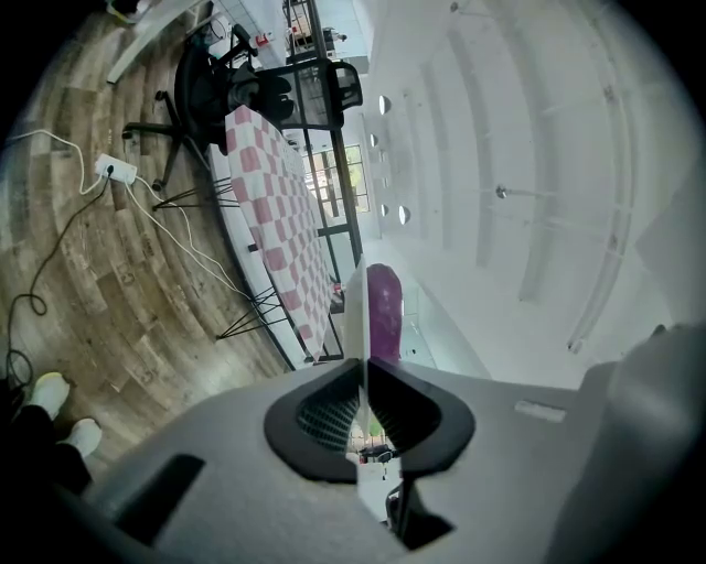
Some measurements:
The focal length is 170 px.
What's the distance to point (481, 153) from the camera position, in centimetres?

about 246.5 cm

Along the viewing direction, how far away is point (306, 283), in centimetres?

about 80.4 cm

How far is point (215, 239) to point (306, 283), in centimetres?

about 95.5 cm

Hey, which is nearer the camera, point (244, 312) or point (307, 293)?

point (307, 293)

Is point (257, 170) less than 30 cm away from where the picture was taken?

no

how far away is point (215, 239) from the camera in this shot
(Unit: centimetres)

about 106.3 cm

